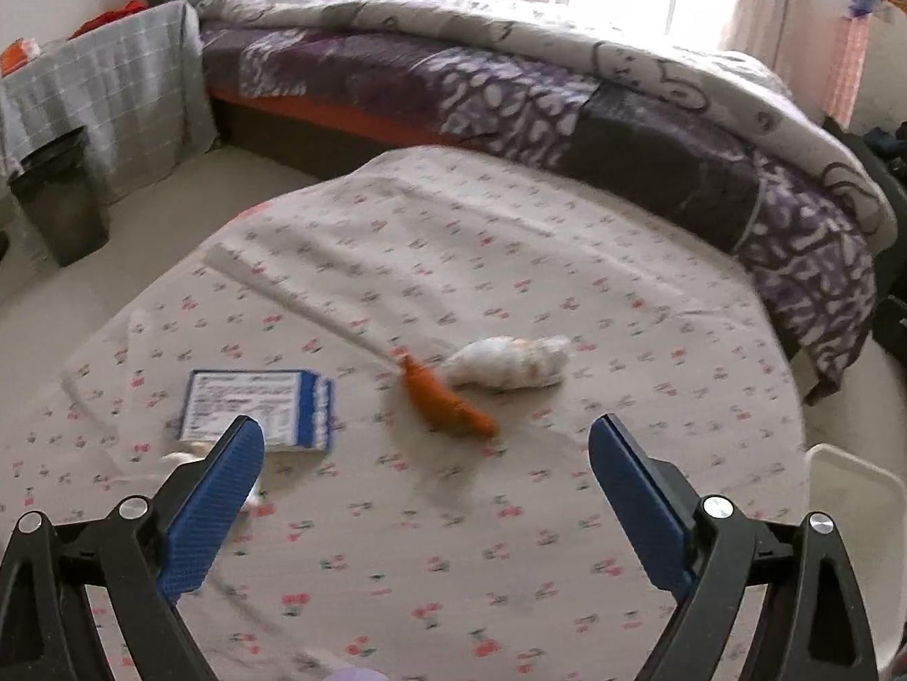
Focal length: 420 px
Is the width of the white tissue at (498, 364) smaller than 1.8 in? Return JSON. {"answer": true}
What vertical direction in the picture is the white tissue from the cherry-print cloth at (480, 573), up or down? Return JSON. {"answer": "up"}
